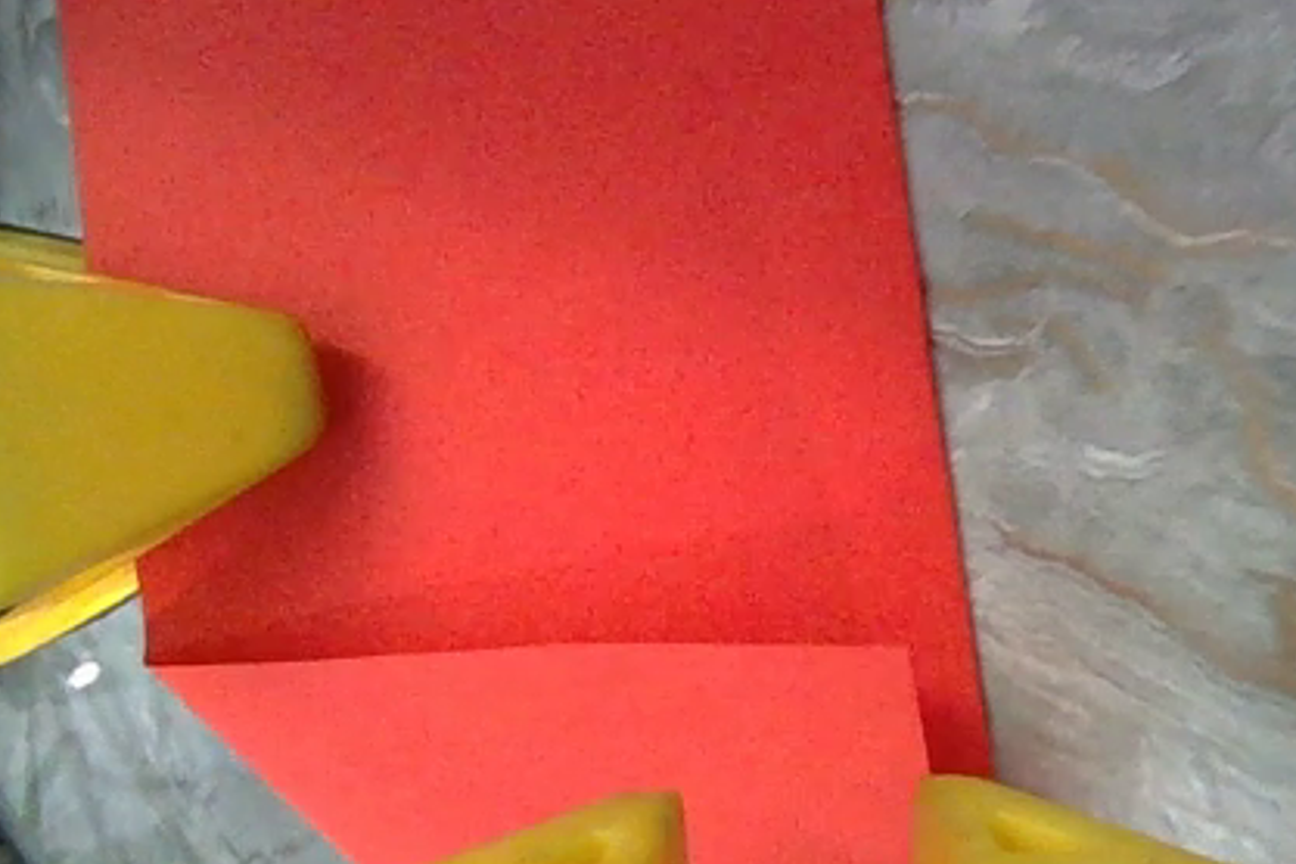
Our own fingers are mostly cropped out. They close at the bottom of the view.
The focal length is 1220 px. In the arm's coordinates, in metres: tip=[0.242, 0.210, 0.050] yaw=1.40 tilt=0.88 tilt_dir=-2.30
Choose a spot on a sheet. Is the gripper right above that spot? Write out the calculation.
Sheet: at (505, 166)
Spot straight below the gripper: (1072, 731)
Error right in the picture ≈ -0.055 m
Error up in the picture ≈ 0.060 m
Picture right, in the arm's axes = (cos(yaw), sin(yaw)) = (cos(1.40), sin(1.40)) = (0.170, 0.985)
Picture up, in the arm's axes = (-sin(yaw), cos(yaw)) = (-0.985, 0.170)
Move = error right × picture right + error up × picture up = -0.055 × (0.170, 0.985) + 0.060 × (-0.985, 0.170) = (-0.068, -0.044) m
Goal = tip + move = (0.242, 0.210) + (-0.068, -0.044) = (0.174, 0.166) m
Length of the move = √((-0.068)² + (-0.044)²) = 0.081 m
Lined up (within 0.02 m)? 0.081 ≥ 0.02, so no
